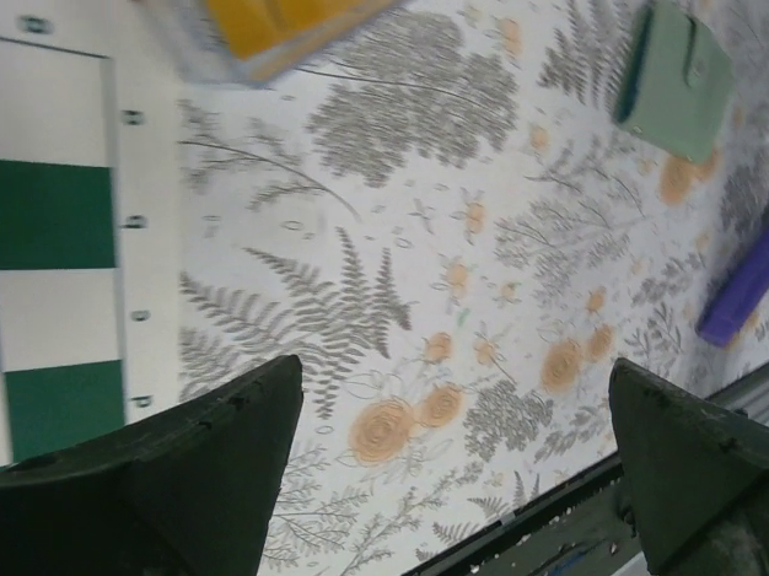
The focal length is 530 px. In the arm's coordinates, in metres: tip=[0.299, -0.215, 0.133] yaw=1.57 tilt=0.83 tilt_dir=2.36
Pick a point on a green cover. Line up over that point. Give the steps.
Green cover: pixel (671, 109)
Where the gripper would land: (290, 274)
Gap right in the picture ≈ 0.262 m
Gap up in the picture ≈ 0.077 m
Picture right, in the arm's axes = (cos(yaw), sin(yaw)) = (cos(1.57), sin(1.57)) = (0.001, 1.000)
Picture up, in the arm's axes = (-sin(yaw), cos(yaw)) = (-1.000, 0.001)
Move = gap right × picture right + gap up × picture up = 0.262 × (0.001, 1.000) + 0.077 × (-1.000, 0.001) = (-0.077, 0.262) m
New position = tip + move = (0.299, -0.215) + (-0.077, 0.262) = (0.222, 0.047) m
Distance to move = √((-0.077)² + 0.262²) = 0.273 m
Already lined up (within 0.02 m)? 0.273 ≥ 0.02, so no
